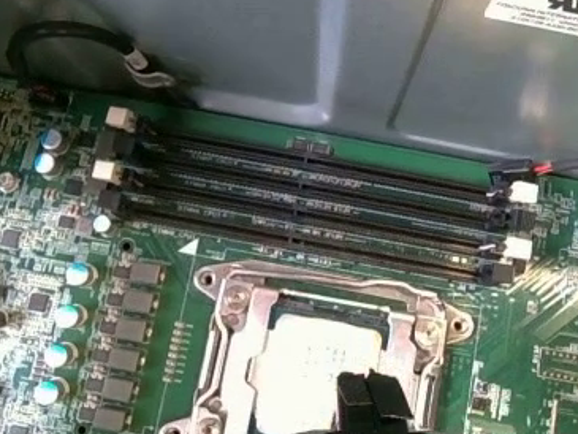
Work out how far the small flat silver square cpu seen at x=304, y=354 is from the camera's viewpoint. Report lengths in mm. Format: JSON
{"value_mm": 216}
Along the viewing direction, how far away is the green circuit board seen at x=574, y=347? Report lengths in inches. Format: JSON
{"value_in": 8.7}
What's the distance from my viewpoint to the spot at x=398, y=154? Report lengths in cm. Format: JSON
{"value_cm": 23.5}
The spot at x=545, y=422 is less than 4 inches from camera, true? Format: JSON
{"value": false}
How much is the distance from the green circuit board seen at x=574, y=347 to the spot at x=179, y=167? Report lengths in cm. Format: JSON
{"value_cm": 15.9}
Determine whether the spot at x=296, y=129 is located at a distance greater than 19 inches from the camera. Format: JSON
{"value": false}
